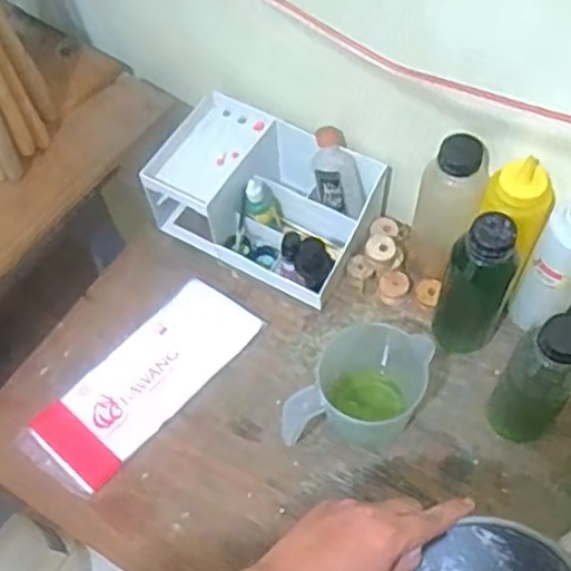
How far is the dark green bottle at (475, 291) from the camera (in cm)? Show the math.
Edge pixels: (497, 212), (458, 353)
Real size ≈ 14.5 cm
Size in pixels = √((497 − 458)² + (353 − 212)²) = 146 px
Focal length ≈ 730 px
Depth = focal length × real size ÷ size in pixels = 730 × 14.5 ÷ 146 = 72.5 cm
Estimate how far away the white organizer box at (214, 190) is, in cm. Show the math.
Edge pixels: (163, 143), (364, 244)
Real size ≈ 25.5 cm
Size in pixels = √((364 − 163)² + (244 − 143)²) = 225 px
Depth = focal length × real size ÷ size in pixels = 730 × 25.5 ÷ 225 = 82.7 cm
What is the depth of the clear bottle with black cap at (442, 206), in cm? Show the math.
Edge pixels: (470, 133), (417, 279)
Real size ≈ 15.9 cm
Size in pixels = √((470 − 417)² + (279 − 133)²) = 155 px
Depth = focal length × real size ÷ size in pixels = 730 × 15.9 ÷ 155 = 74.9 cm
